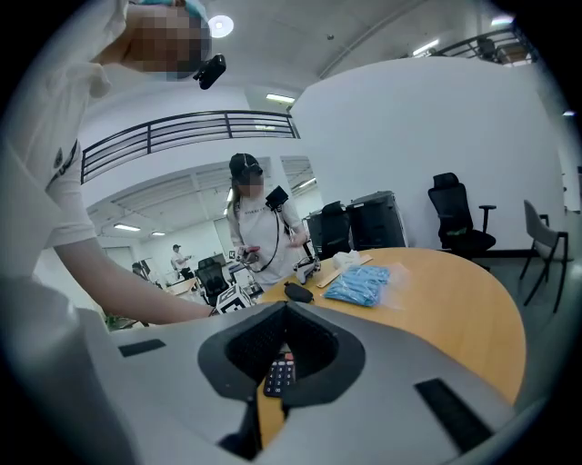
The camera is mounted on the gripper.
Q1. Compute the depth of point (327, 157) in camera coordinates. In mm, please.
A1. 2344 mm

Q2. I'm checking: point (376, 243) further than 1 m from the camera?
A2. yes

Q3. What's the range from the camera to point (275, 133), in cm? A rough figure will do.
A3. 270 cm

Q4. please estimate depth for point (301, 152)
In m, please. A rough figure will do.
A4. 2.70 m

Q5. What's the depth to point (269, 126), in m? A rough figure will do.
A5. 2.63 m

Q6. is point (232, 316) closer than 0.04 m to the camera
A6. no

